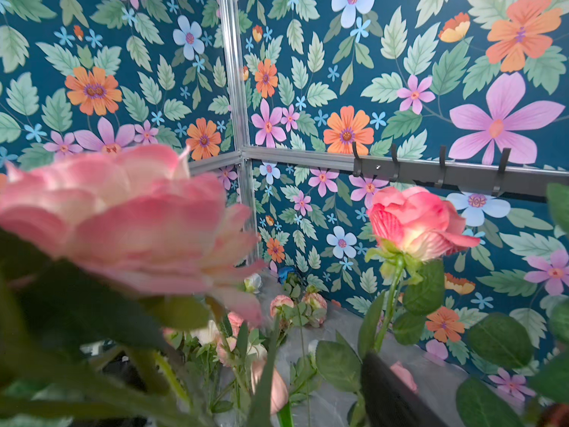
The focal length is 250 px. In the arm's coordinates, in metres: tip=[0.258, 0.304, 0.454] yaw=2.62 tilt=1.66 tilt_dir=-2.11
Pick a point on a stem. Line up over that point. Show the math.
Stem: at (400, 261)
Going straight down, the gripper lands at: (249, 367)
Gap right in the picture ≈ 0.124 m
Gap up in the picture ≈ 0.120 m
Picture right, in the arm's axes = (cos(yaw), sin(yaw)) = (cos(2.62), sin(2.62)) = (-0.867, 0.498)
Picture up, in the arm's axes = (-sin(yaw), cos(yaw)) = (-0.498, -0.867)
Move = gap right · picture right + gap up · picture up = 0.124 · (-0.867, 0.498) + 0.120 · (-0.498, -0.867) = (-0.167, -0.042) m
Goal = tip + move = (0.258, 0.304) + (-0.167, -0.042) = (0.091, 0.262) m
Length of the move = √((-0.167)² + (-0.042)²) = 0.172 m
Lined up to begin with (within 0.02 m)? 0.172 ≥ 0.02, so no
